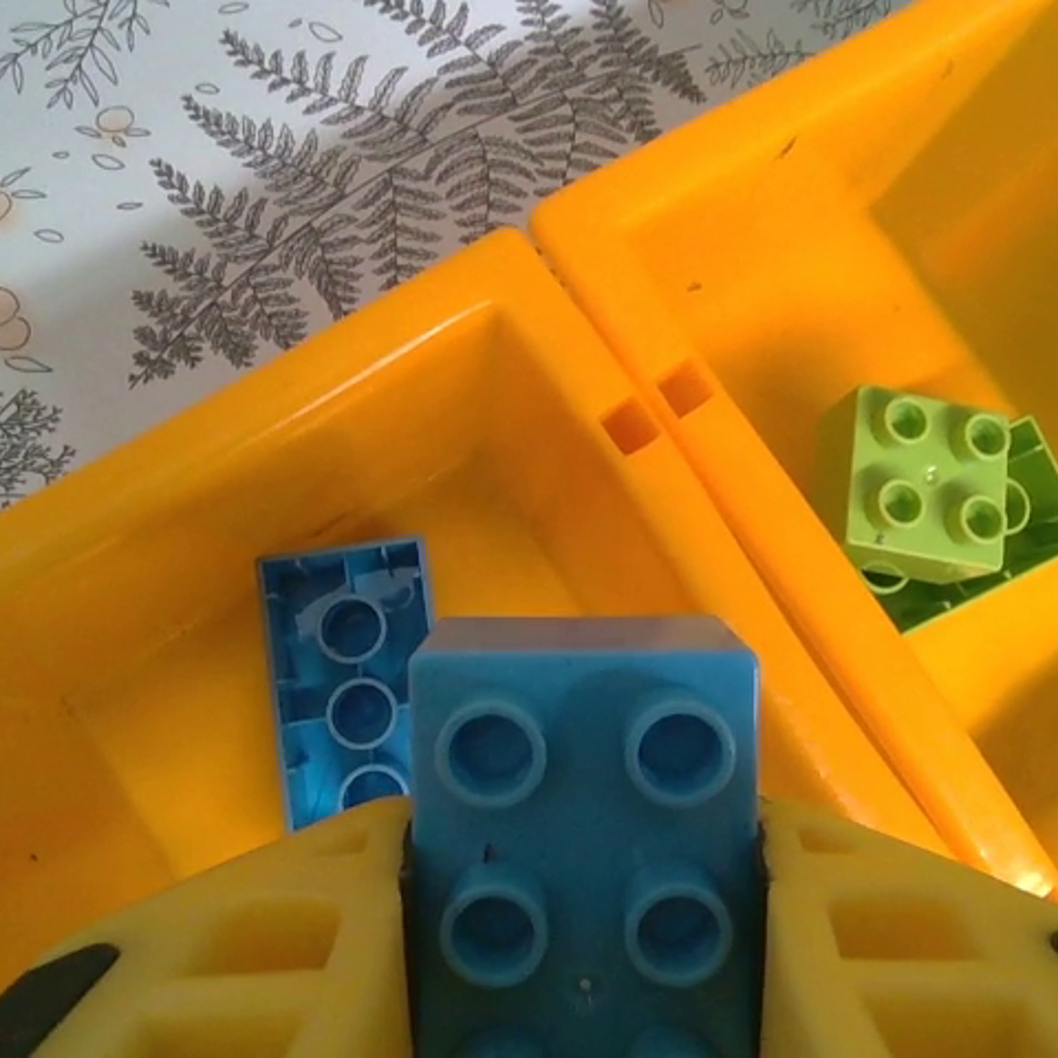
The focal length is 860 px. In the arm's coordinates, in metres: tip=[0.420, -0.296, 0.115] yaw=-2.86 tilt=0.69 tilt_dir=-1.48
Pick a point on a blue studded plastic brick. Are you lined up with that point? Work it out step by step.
Blue studded plastic brick: at (580, 739)
Spot straight below the gripper: (581, 844)
Offset right in the image ≈ -0.004 m
Offset up in the image ≈ 0.012 m
Image right, in the arm's axes = (cos(yaw), sin(yaw)) = (cos(-2.86), sin(-2.86)) = (-0.961, -0.278)
Image up, in the arm's axes = (-sin(yaw), cos(yaw)) = (0.278, -0.961)
Move = offset right * image right + offset up * image up = -0.004 * (-0.961, -0.278) + 0.012 * (0.278, -0.961) = (0.007, -0.010) m
Target = tip + move = (0.420, -0.296) + (0.007, -0.010) = (0.427, -0.306) m
Distance to move = sqrt(0.007^2 + (-0.010)^2) = 0.012 m
Lined up (within 0.02 m)? 0.012 < 0.02, so yes
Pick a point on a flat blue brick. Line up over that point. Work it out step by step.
Flat blue brick: at (340, 662)
Spot straight below the gripper: (581, 844)
Offset right in the image ≈ -0.034 m
Offset up in the image ≈ 0.024 m
Image right, in the arm's axes = (cos(yaw), sin(yaw)) = (cos(-2.86), sin(-2.86)) = (-0.961, -0.278)
Image up, in the arm's axes = (-sin(yaw), cos(yaw)) = (0.278, -0.961)
Move = offset right * image right + offset up * image up = -0.034 * (-0.961, -0.278) + 0.024 * (0.278, -0.961) = (0.039, -0.014) m
Target = tip + move = (0.420, -0.296) + (0.039, -0.014) = (0.459, -0.310) m
Distance to move = sqrt(0.039^2 + (-0.014)^2) = 0.041 m
Lined up to begin with (within 0.02 m)? 0.041 >= 0.02, so no
